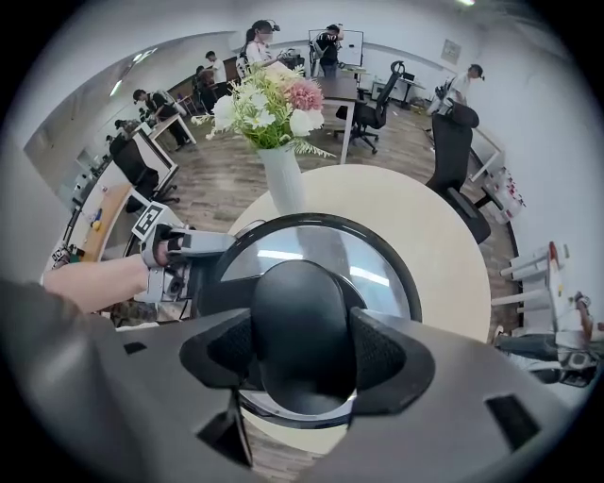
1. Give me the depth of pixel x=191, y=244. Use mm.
160 mm
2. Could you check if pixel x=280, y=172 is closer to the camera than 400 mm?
yes
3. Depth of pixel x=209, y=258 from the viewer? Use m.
0.196 m
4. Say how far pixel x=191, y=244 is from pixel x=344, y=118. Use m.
2.022 m
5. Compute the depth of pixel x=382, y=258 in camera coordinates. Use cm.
14.1 cm
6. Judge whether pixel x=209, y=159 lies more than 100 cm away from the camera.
yes
